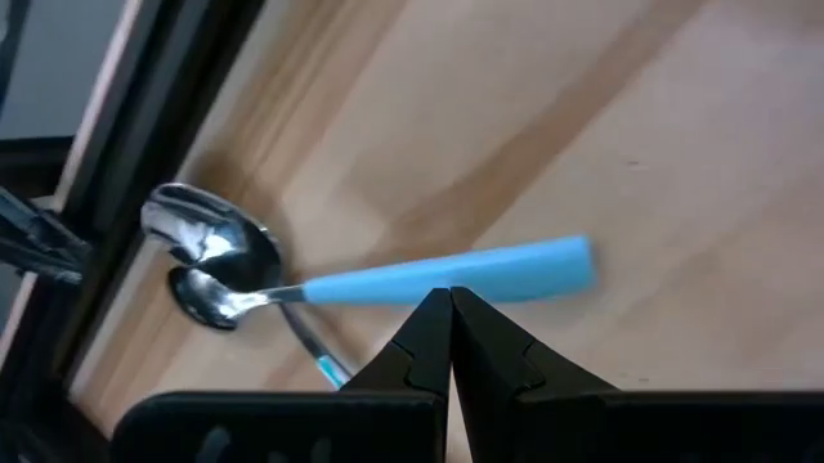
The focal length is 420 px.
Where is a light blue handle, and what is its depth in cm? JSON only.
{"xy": [545, 269], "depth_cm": 10.5}
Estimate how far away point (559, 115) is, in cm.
10.1
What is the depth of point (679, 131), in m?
0.094
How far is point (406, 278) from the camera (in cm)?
11.7
